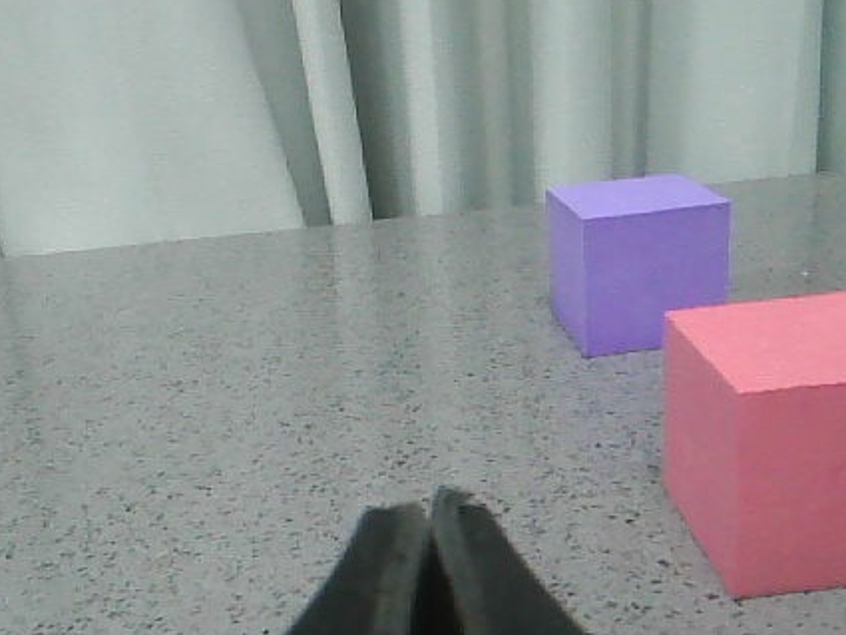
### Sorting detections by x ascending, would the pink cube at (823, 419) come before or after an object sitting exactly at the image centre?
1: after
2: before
1: after

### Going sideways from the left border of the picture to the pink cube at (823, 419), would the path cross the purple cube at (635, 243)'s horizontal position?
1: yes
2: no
1: yes

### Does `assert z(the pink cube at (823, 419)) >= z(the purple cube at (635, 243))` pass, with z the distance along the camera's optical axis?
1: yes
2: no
2: no

